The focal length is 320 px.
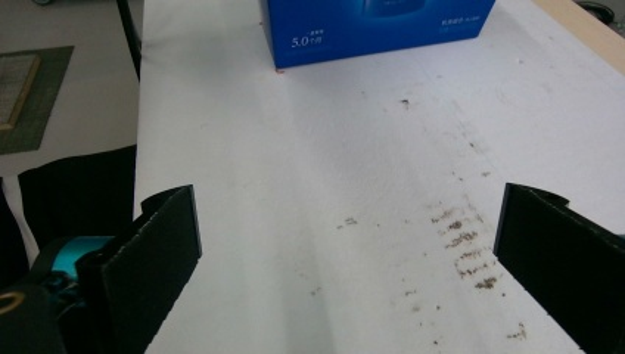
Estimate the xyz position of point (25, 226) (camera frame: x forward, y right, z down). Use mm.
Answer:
(337, -303, 53)

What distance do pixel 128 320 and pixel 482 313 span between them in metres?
0.218

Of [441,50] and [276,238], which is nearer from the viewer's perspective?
[276,238]

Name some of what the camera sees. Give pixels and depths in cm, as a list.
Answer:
- paper (310, 183): 26.7 cm
- blue box (369, 24): 32.7 cm
- smudges (463, 244): 23.7 cm

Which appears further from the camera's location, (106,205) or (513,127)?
(106,205)

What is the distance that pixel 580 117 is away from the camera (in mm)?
308

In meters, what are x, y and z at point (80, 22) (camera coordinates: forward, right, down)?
(1.704, -1.242, -0.823)

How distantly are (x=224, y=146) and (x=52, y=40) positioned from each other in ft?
6.336

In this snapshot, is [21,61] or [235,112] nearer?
[235,112]

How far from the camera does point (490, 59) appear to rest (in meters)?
0.356

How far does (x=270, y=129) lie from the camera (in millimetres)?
300

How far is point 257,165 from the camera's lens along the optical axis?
277mm

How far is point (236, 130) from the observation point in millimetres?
299

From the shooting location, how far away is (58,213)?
1.170 feet

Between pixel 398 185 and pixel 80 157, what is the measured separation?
0.406 meters

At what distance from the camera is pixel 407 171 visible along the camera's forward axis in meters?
0.273

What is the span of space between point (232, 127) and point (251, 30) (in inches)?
6.24

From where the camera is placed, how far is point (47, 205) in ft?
1.175
